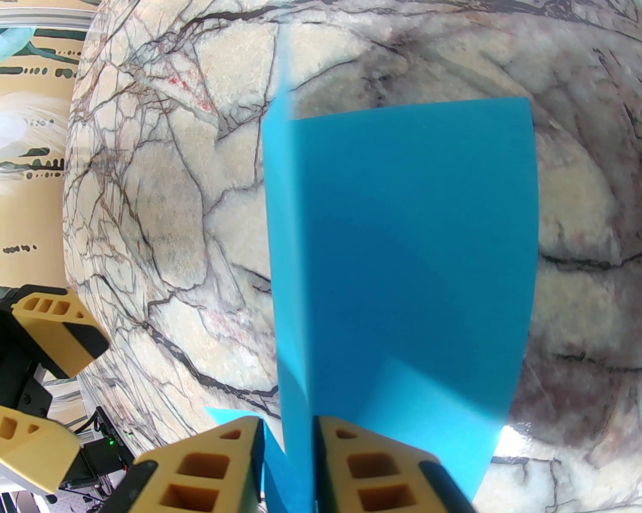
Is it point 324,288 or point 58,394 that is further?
point 58,394

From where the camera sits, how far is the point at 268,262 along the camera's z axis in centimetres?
14.8

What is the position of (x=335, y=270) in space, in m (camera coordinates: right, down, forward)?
(0.016, 0.004, 0.121)

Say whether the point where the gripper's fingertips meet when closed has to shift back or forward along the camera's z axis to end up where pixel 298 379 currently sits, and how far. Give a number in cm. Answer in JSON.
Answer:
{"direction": "forward", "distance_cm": 5.0}

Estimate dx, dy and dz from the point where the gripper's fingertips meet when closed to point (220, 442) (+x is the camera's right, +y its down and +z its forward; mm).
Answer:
(-19, -5, -19)

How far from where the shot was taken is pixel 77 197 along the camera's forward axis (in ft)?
1.30

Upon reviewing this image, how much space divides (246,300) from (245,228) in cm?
3.4

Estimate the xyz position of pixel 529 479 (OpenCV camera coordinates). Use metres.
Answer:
(0.085, 0.079, 0.073)

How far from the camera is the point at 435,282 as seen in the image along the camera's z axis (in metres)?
0.10

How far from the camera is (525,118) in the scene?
0.07m

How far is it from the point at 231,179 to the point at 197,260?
54 millimetres

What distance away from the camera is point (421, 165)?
0.10m

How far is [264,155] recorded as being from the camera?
0.14m

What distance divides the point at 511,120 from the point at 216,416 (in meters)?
0.22

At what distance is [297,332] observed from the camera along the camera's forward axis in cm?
13.8

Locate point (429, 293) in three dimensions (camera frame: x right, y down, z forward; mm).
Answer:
(43, 11, 99)

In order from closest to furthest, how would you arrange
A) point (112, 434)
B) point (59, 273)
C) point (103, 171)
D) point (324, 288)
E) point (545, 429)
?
point (545, 429)
point (324, 288)
point (103, 171)
point (112, 434)
point (59, 273)

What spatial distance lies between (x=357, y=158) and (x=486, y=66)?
56 mm

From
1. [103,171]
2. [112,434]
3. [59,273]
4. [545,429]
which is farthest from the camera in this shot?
[59,273]

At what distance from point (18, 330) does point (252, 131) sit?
0.17 m

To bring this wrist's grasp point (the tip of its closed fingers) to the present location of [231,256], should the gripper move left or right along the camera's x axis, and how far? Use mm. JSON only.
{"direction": "left", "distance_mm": 31}

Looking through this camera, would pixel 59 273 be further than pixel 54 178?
Yes

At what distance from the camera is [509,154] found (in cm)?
7.7

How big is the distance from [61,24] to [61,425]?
2.381 feet

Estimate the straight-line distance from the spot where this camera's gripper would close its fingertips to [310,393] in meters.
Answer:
0.05

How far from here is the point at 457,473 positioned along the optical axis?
0.09 metres

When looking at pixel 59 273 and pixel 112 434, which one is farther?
pixel 59 273
